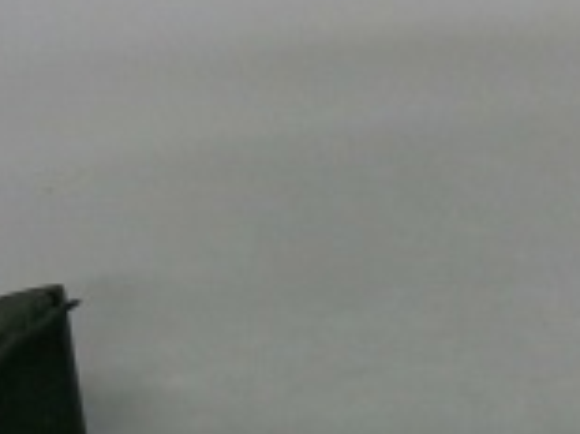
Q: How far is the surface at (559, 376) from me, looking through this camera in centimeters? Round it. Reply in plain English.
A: Looking through the camera, the surface at (559, 376) is about 10 cm away.
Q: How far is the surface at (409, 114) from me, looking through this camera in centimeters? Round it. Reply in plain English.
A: Looking through the camera, the surface at (409, 114) is about 12 cm away.
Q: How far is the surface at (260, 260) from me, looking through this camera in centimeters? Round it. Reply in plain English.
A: Looking through the camera, the surface at (260, 260) is about 11 cm away.
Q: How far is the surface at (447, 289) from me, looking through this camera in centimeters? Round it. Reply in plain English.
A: Looking through the camera, the surface at (447, 289) is about 10 cm away.
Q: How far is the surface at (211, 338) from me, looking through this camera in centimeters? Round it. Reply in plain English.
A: Looking through the camera, the surface at (211, 338) is about 10 cm away.
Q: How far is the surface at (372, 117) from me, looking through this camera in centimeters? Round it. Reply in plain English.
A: Looking through the camera, the surface at (372, 117) is about 12 cm away.
